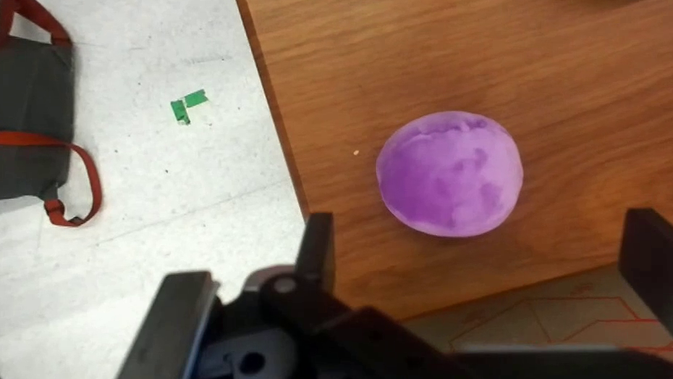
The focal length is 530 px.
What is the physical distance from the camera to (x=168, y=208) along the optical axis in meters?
1.096

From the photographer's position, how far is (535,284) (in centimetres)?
29.3

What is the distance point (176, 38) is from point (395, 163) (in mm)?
902

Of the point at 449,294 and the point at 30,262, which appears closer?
the point at 449,294

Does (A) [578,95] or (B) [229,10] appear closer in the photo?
(A) [578,95]

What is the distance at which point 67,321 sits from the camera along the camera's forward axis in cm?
115.9

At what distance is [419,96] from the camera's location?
0.280 metres

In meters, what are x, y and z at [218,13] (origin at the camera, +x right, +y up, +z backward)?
(-0.219, 0.332, -1.015)

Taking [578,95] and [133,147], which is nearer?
[578,95]

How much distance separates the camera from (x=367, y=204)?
11.50 inches

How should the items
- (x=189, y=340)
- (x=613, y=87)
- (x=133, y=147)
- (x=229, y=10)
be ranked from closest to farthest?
(x=189, y=340), (x=613, y=87), (x=229, y=10), (x=133, y=147)

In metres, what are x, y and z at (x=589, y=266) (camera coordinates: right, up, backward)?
(0.142, -0.043, -0.287)

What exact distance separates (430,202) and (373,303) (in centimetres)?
9.3

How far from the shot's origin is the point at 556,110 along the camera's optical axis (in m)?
0.274

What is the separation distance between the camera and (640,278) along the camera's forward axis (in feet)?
0.477

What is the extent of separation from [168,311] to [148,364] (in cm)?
1.5

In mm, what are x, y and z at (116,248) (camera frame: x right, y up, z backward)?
(-440, -117, -1121)

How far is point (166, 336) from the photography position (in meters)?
0.101

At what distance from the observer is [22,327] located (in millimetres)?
1169

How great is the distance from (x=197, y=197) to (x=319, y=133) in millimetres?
841

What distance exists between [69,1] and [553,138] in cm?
103.2

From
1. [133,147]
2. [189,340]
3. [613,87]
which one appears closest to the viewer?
[189,340]

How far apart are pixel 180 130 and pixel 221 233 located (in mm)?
219
